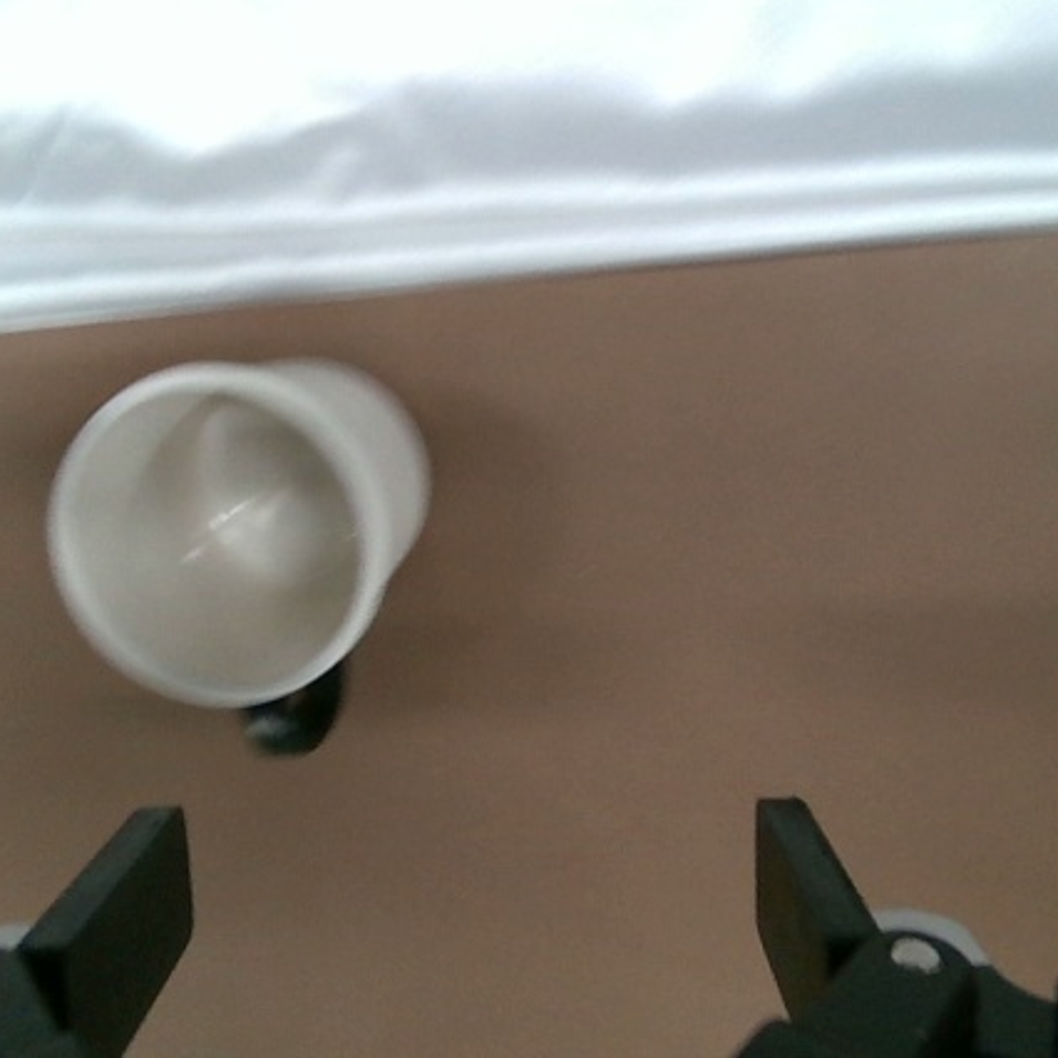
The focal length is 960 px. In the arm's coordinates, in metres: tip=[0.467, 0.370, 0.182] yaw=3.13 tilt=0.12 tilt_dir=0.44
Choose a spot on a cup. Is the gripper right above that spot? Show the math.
Cup: pixel (239, 505)
Spot straight below the gripper: (560, 548)
Gap right in the picture ≈ -0.114 m
Gap up in the picture ≈ 0.017 m
Picture right, in the arm's axes = (cos(yaw), sin(yaw)) = (cos(3.13), sin(3.13)) = (-1.000, 0.012)
Picture up, in the arm's axes = (-sin(yaw), cos(yaw)) = (-0.012, -1.000)
Move = gap right × picture right + gap up × picture up = -0.114 × (-1.000, 0.012) + 0.017 × (-0.012, -1.000) = (0.114, -0.018) m
Goal = tip + move = (0.467, 0.370) + (0.114, -0.018) = (0.581, 0.352) m
Length of the move = √(0.114² + (-0.018)²) = 0.115 m
Lined up (within 0.02 m)? 0.115 ≥ 0.02, so no
